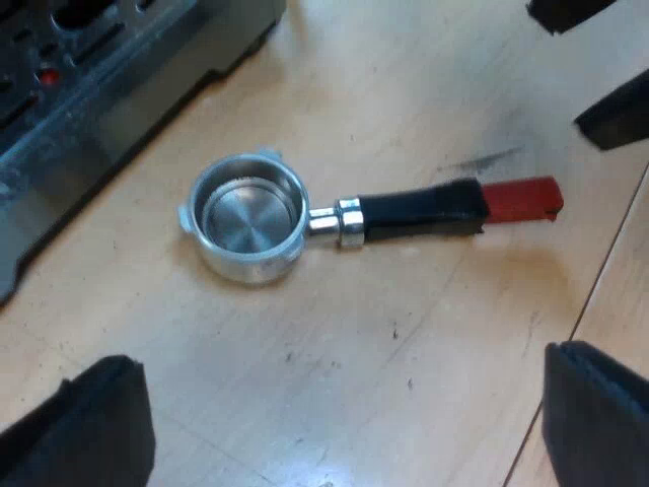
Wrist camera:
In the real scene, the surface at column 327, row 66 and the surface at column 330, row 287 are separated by 161mm, point to point.
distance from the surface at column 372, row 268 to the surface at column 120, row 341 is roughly 136mm
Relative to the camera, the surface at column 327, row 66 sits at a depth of 406mm.
